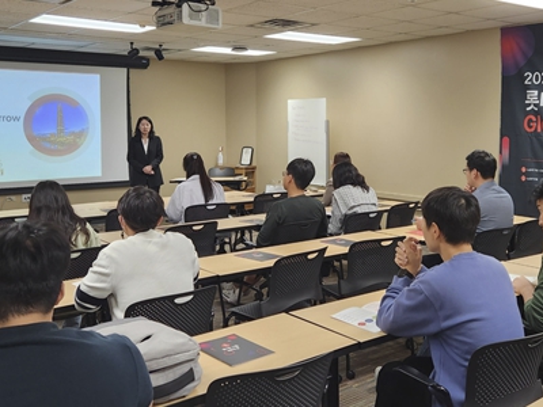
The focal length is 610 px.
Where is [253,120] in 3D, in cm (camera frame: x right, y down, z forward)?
(-33, -151, 1104)

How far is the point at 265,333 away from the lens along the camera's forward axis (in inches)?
94.5

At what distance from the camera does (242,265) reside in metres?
3.66

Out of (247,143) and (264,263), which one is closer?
(264,263)

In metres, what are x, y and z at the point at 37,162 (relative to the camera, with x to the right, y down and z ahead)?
(-3.48, -0.61, 9.09)

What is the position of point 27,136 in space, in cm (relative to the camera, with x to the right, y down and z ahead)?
(-356, -98, 894)

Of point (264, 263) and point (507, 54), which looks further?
point (507, 54)

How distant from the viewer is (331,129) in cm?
943

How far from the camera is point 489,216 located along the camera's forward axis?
4606 millimetres

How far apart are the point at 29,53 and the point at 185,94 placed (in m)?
3.03

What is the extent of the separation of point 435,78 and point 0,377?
24.4ft

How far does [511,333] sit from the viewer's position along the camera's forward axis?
210cm

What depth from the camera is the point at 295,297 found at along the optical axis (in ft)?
11.7

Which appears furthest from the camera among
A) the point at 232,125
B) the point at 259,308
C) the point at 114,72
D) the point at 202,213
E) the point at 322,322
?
the point at 232,125

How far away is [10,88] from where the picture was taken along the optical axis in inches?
340

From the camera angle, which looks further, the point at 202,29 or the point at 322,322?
the point at 202,29

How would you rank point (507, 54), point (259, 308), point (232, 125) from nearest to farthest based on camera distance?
point (259, 308)
point (507, 54)
point (232, 125)

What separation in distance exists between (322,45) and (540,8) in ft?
10.8

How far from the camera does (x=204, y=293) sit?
2708 millimetres

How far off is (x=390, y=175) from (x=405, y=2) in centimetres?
325

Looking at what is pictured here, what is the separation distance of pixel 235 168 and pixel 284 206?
21.6 feet

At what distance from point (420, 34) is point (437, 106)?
3.06ft

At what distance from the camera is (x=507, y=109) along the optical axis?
7109 millimetres
